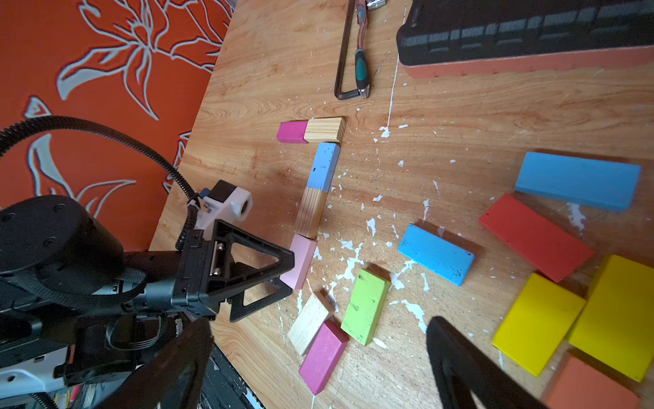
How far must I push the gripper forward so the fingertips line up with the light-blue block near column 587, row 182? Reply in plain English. About 3.5 inches.
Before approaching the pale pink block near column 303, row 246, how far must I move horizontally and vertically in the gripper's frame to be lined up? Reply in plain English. It's 0.9 inches to the left and 3.7 inches down in the gripper's frame.
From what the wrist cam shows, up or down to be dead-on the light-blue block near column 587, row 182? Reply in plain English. Move the hand up.
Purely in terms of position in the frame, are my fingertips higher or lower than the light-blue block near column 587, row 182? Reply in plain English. The fingertips are lower in the frame.
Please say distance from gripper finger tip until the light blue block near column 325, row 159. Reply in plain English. 9.2 inches, roughly.
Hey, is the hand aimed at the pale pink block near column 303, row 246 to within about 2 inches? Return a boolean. false
